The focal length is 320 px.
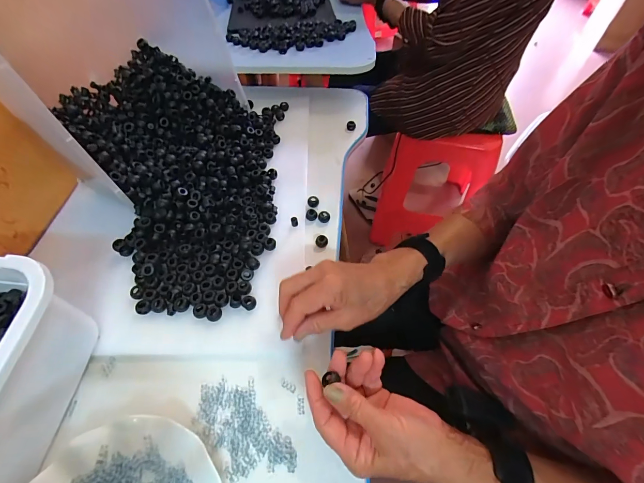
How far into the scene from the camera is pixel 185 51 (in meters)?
0.73

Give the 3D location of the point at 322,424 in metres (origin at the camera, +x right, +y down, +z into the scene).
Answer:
(0.001, 0.163, 0.281)

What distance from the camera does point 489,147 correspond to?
2.836ft

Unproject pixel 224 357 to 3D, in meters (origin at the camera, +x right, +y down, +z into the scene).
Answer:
(-0.112, 0.133, 0.361)

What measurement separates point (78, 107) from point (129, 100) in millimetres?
84

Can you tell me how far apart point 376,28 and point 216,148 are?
6.135 feet

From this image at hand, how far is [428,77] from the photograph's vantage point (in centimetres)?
77.7

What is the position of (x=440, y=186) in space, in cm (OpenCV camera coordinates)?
(52.9, -24.3, 140.6)

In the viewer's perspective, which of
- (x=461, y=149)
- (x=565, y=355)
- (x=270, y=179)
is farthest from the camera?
(x=461, y=149)

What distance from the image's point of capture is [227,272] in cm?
40.6

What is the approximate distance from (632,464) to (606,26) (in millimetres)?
2696

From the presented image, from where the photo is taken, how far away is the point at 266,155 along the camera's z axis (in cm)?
54.3

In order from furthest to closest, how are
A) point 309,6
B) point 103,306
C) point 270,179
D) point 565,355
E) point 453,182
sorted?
1. point 453,182
2. point 309,6
3. point 270,179
4. point 103,306
5. point 565,355

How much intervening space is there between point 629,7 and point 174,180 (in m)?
2.74

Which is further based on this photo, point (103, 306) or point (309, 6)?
point (309, 6)

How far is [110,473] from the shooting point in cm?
29.4

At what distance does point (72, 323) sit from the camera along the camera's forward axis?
337 mm

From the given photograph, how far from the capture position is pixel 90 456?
0.30m

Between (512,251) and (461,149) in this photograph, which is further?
(461,149)

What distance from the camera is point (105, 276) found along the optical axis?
0.42m

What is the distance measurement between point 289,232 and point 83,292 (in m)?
0.28

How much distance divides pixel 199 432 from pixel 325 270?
0.683 feet

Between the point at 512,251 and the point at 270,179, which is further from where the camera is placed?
the point at 270,179
